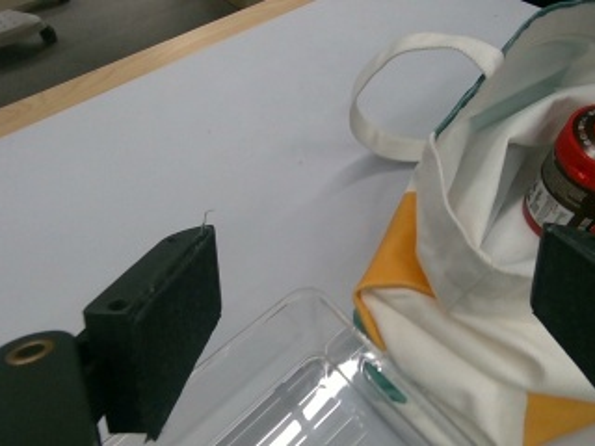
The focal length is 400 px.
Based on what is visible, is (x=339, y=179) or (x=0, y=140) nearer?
(x=339, y=179)

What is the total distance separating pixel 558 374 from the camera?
0.525 feet

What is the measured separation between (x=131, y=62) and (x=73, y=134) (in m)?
0.141

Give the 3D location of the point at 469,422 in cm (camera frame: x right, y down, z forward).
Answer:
(8.0, 9.3, 17.9)

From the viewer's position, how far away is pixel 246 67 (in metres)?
0.405

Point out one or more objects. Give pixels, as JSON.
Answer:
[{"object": "clear plastic tray", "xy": [313, 394]}]

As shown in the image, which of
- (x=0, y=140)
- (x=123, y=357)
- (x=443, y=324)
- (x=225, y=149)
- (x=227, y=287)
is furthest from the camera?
(x=0, y=140)

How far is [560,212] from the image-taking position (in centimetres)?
23.5

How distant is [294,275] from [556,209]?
0.558 feet

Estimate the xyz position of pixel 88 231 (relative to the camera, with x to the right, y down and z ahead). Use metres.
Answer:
(-0.146, 0.006, 0.297)

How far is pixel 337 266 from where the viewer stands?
10.30 inches

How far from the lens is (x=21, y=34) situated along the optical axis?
60.47 inches

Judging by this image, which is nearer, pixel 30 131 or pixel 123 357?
pixel 123 357

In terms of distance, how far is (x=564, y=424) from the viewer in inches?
7.03

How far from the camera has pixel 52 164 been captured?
0.341 meters

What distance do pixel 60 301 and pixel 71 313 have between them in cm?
1.3

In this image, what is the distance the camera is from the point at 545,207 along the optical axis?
244mm

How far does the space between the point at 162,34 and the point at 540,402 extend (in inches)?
70.19
